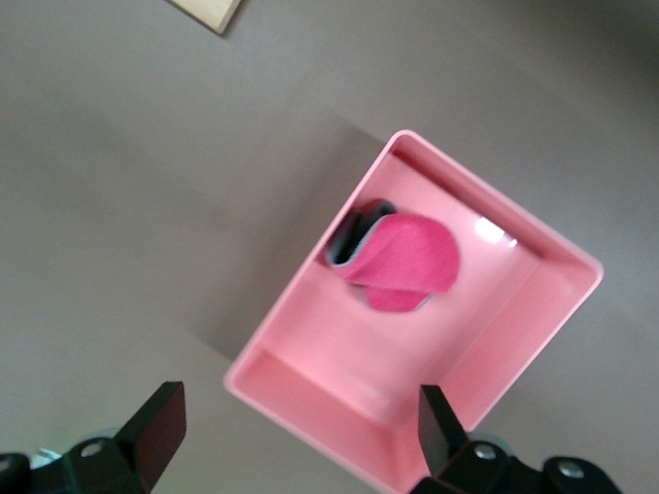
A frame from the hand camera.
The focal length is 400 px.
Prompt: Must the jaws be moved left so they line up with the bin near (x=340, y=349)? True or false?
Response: false

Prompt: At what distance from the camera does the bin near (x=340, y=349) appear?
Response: Roughly 20.0 inches.

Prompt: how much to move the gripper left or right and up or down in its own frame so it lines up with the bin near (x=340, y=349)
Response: Right 1.0 inches, down 4.2 inches.

